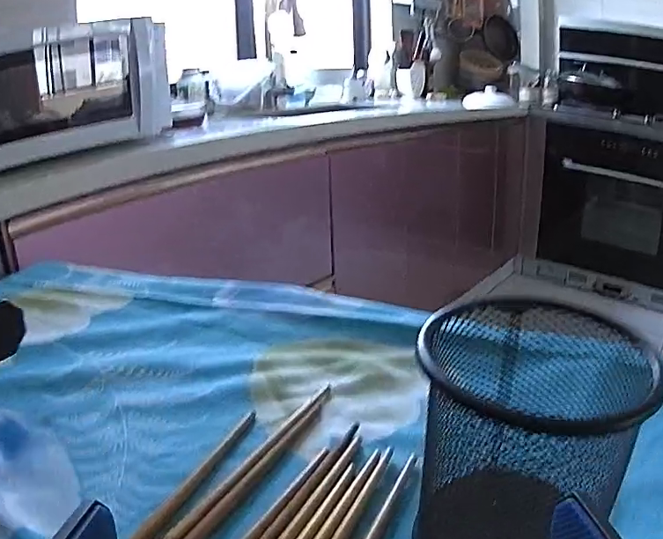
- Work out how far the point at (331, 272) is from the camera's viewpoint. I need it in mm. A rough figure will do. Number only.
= 1305
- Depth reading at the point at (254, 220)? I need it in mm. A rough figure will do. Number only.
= 1062
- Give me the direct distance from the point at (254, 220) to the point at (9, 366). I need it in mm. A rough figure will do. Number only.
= 728
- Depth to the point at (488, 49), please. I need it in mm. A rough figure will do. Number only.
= 2588
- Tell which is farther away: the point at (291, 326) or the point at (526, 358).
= point at (291, 326)
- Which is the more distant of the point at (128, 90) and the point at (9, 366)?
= point at (128, 90)
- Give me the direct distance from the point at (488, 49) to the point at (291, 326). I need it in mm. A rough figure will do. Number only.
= 2638
